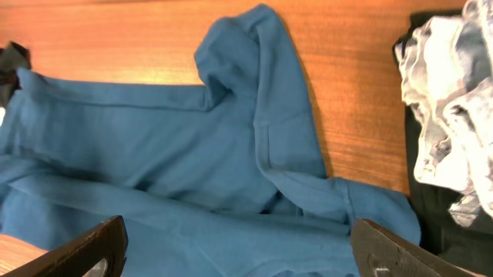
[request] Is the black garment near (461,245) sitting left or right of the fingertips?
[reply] right
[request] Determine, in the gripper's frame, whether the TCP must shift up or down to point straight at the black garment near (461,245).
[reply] down
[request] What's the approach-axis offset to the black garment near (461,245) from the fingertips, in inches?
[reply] 3.6
